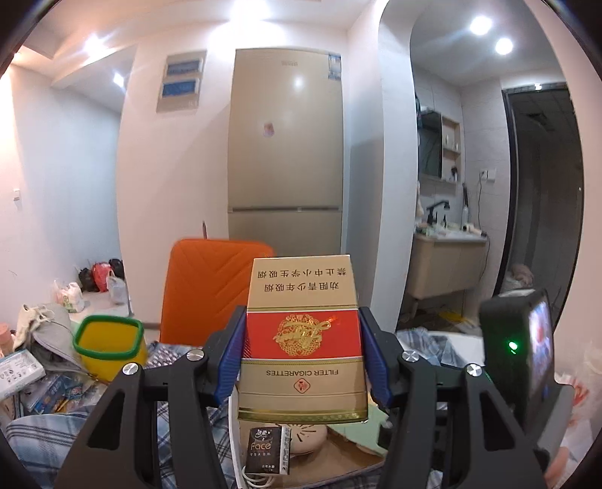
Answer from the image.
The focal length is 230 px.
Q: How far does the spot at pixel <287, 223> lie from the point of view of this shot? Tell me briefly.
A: The distance between the lens and the spot at pixel <287, 223> is 40.1 inches.
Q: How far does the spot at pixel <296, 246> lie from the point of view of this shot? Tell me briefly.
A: The distance between the lens and the spot at pixel <296, 246> is 41.4 inches.
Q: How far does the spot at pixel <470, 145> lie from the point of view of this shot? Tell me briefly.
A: The distance between the lens and the spot at pixel <470, 145> is 61.6 inches.
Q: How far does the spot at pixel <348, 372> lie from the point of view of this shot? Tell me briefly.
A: The distance between the lens and the spot at pixel <348, 372> is 3.2 inches.
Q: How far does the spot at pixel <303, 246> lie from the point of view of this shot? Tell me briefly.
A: The distance between the lens and the spot at pixel <303, 246> is 41.7 inches.
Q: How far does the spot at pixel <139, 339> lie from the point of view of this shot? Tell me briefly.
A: The distance between the lens and the spot at pixel <139, 339> is 11.5 inches.
